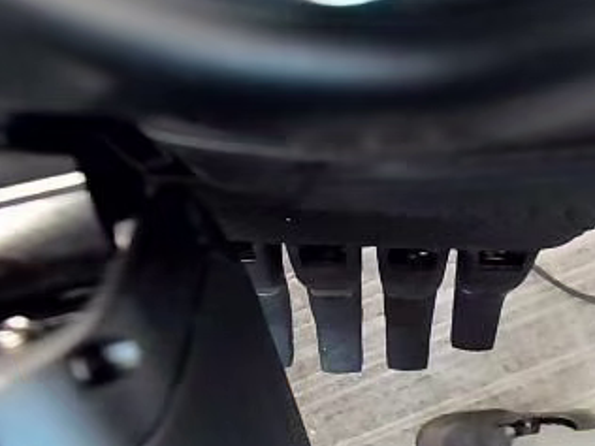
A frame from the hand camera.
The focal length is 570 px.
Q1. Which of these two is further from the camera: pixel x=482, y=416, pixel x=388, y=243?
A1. Looks like pixel x=482, y=416.

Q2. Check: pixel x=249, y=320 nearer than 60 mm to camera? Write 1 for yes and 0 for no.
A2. 0

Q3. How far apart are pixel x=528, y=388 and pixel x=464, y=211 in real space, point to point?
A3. It's about 560 mm.

